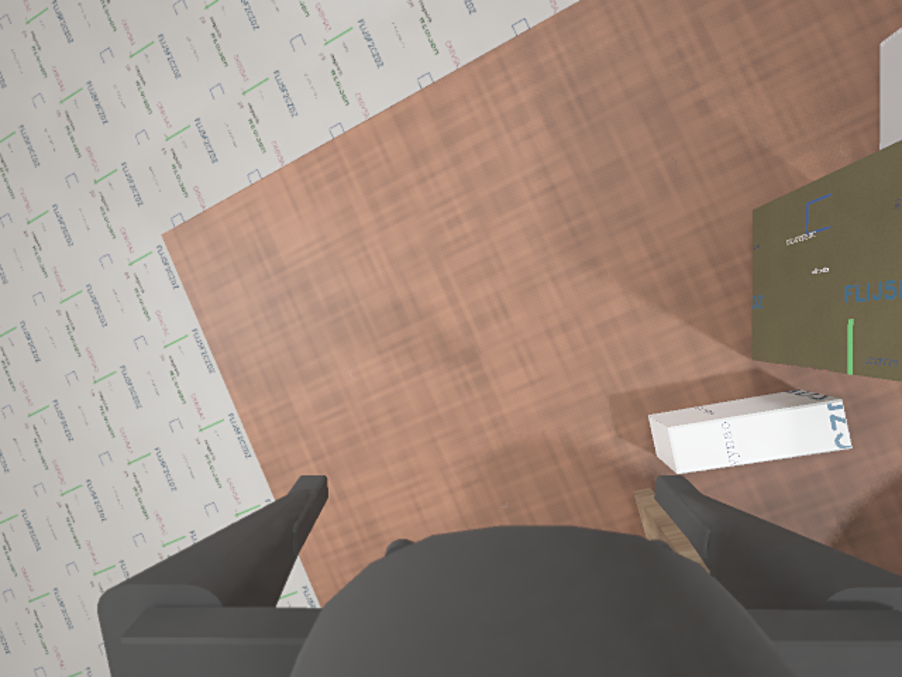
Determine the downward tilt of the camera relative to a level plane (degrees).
82 degrees.

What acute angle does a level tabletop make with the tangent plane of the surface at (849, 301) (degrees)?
90 degrees.

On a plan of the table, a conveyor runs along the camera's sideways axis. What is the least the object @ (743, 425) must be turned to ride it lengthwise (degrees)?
12 degrees.

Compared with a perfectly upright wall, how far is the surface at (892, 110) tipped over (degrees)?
0 degrees.

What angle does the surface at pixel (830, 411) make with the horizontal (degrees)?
1 degree.

